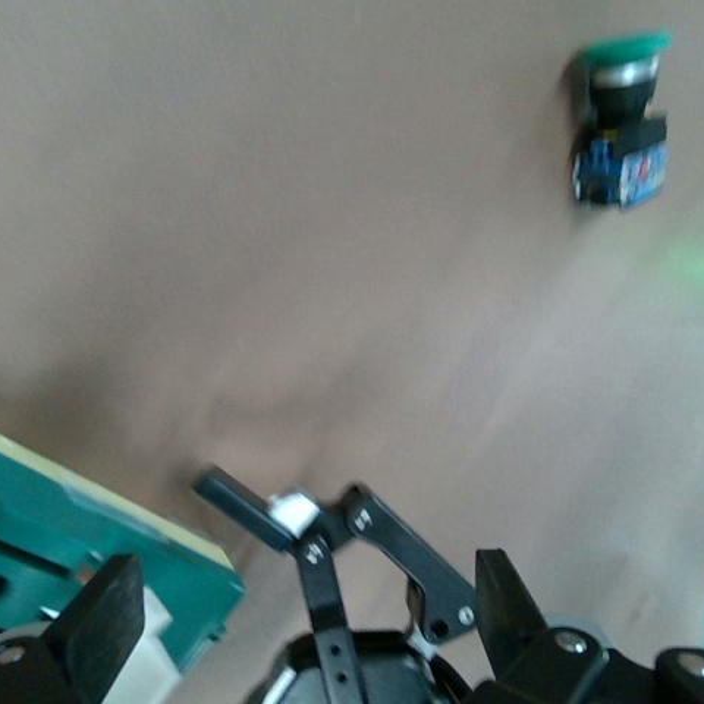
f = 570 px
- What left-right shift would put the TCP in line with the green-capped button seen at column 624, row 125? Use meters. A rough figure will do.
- Right: 0.14 meters
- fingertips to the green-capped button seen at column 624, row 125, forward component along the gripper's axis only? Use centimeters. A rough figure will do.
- 12 centimeters
